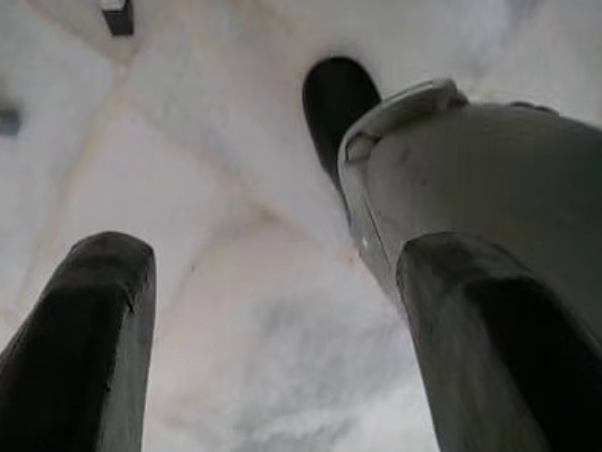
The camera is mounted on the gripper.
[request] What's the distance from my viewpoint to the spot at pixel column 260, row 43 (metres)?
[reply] 0.60 metres
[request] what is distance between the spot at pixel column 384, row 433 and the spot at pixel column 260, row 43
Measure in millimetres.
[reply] 408 millimetres
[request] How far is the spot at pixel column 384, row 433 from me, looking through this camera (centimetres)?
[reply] 68 centimetres
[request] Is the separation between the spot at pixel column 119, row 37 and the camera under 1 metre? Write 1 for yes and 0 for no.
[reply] 1
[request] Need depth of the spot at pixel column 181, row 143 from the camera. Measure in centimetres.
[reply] 61 centimetres
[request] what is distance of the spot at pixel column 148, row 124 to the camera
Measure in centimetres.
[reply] 61 centimetres
